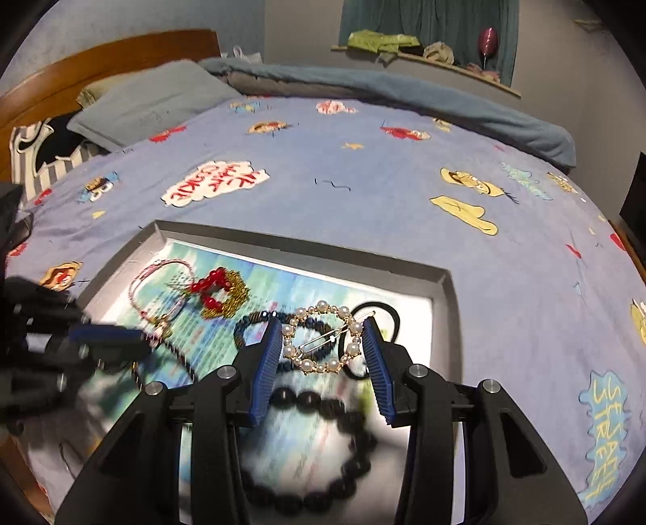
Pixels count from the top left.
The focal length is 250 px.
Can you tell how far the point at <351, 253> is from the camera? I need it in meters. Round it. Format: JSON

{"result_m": 0.18}

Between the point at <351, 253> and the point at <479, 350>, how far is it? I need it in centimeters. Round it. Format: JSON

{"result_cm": 13}

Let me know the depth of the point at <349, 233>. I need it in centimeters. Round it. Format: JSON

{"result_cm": 25}

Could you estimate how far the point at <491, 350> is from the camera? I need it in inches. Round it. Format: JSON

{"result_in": 6}

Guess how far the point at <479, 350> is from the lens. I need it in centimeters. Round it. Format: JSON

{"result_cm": 15}

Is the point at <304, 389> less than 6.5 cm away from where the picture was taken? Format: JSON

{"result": false}

